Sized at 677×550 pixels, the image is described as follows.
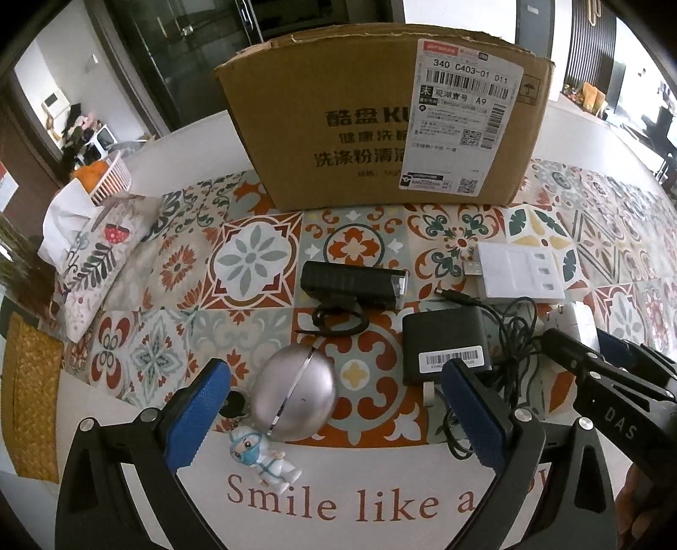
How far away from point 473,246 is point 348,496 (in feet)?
0.698

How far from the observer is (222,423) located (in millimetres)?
163

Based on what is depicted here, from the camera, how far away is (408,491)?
0.124m

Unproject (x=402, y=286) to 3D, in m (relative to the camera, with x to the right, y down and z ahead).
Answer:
(0.043, -0.001, 0.163)

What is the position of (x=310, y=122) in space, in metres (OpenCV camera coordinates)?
(-0.017, -0.114, 0.153)

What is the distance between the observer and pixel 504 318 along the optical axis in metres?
0.165

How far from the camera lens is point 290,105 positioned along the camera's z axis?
141 mm

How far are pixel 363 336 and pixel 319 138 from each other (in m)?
0.146

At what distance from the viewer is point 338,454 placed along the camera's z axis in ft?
0.472

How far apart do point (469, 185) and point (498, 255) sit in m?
0.066

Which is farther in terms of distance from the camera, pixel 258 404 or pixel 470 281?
pixel 470 281

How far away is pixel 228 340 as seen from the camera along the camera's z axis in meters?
0.194

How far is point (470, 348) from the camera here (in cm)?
13.1

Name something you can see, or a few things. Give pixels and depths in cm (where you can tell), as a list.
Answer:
- black power adapter (444,343): 13.7 cm
- silver egg-shaped case (296,398): 13.9 cm
- black bike light (353,284): 16.7 cm
- small doctor figurine (265,459): 13.2 cm
- cardboard box (381,119): 14.7 cm
- patterned tissue pouch (97,254)

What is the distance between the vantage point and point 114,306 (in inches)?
9.41

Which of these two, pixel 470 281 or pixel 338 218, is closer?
pixel 470 281

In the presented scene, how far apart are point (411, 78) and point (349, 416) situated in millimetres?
219

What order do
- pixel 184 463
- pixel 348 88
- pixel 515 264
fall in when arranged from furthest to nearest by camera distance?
pixel 515 264, pixel 348 88, pixel 184 463
